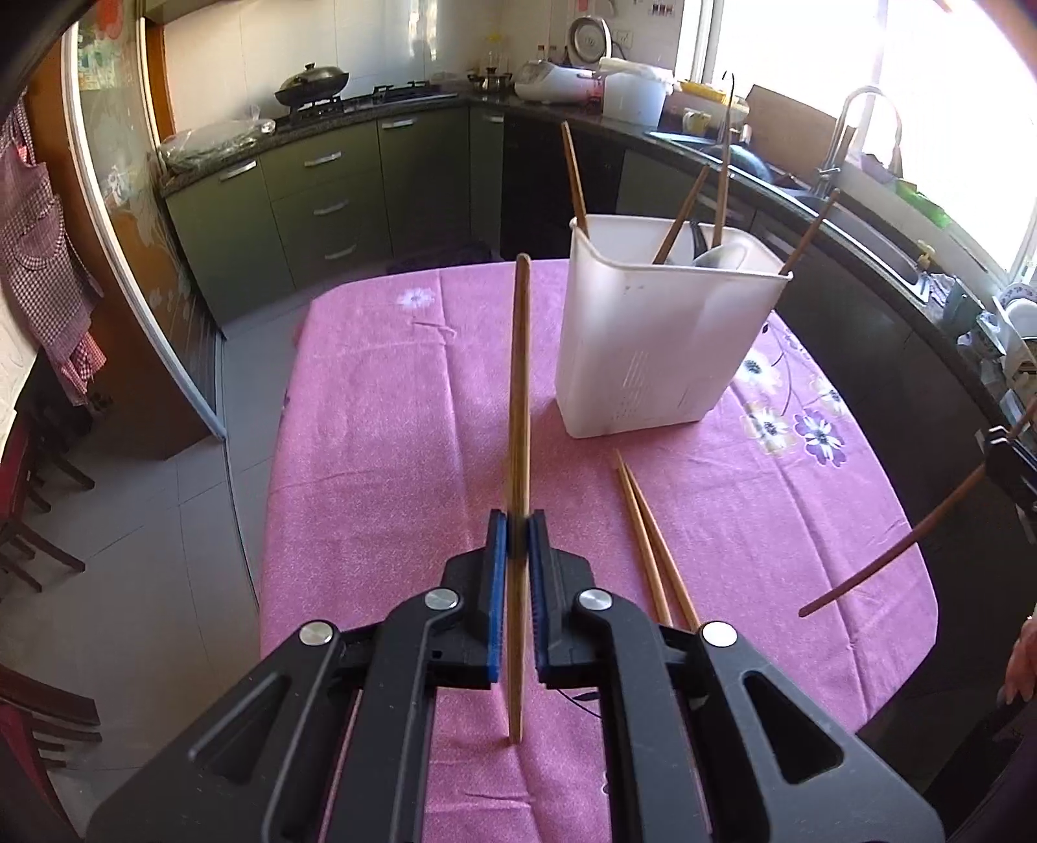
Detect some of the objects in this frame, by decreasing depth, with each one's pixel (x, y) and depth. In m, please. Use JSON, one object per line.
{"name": "gas stove", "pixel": [332, 107], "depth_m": 1.140}
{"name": "kitchen sink", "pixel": [782, 179], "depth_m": 0.760}
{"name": "white plastic container", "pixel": [643, 345], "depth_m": 0.228}

